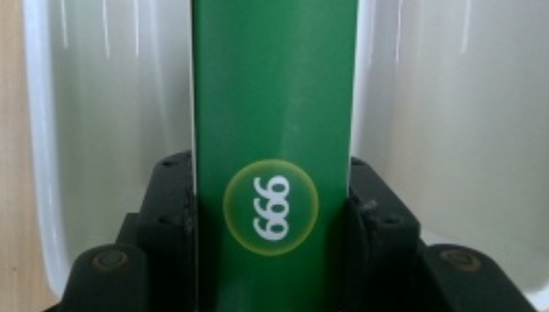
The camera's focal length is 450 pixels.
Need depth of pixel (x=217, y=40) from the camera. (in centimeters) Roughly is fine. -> 8 centimeters
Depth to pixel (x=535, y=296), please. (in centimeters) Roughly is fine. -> 16 centimeters
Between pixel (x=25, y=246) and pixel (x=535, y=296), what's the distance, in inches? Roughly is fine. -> 10 inches
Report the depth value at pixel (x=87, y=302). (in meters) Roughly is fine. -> 0.06 meters
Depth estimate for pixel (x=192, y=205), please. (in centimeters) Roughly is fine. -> 9 centimeters
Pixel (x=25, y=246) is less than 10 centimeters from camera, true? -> no
